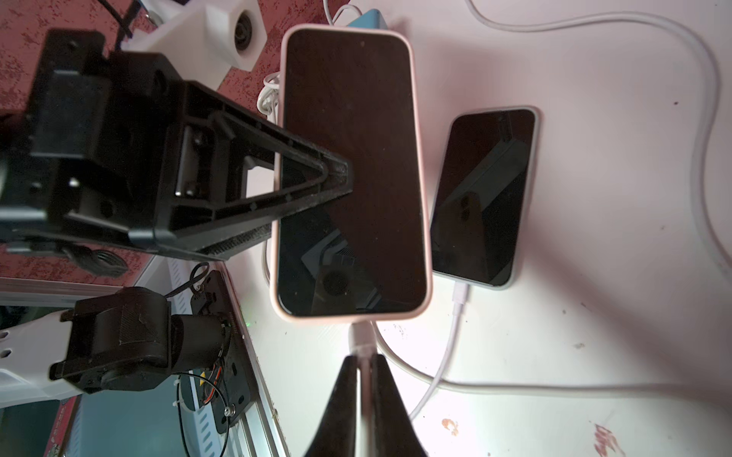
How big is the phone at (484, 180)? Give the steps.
Physical span: about 14.8 cm
Opposite edges: (466, 281), (498, 110)
Apparent span = sqrt((498 - 466)^2 + (281 - 110)^2) = 174 px
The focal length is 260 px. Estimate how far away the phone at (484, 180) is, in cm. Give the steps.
Depth = focal length * physical span / apparent span = 260 * 14.8 / 174 = 22.1 cm
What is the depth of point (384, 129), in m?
0.14
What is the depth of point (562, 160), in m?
0.21
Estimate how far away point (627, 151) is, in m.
0.18
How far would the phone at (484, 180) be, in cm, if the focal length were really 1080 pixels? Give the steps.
Depth = focal length * physical span / apparent span = 1080 * 14.8 / 174 = 91.9 cm
